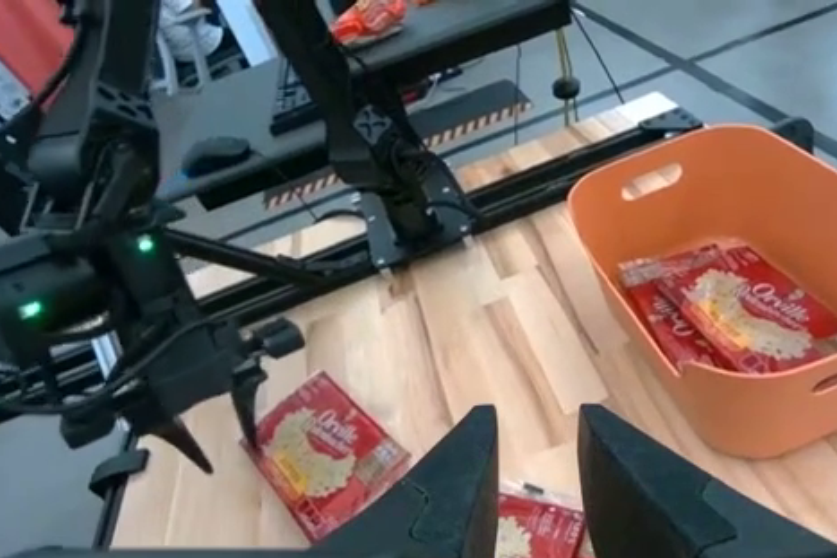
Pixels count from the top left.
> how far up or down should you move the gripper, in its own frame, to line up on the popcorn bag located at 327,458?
Down 9.2 in
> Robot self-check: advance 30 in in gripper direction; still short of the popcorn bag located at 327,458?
No
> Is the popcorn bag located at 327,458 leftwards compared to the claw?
Yes
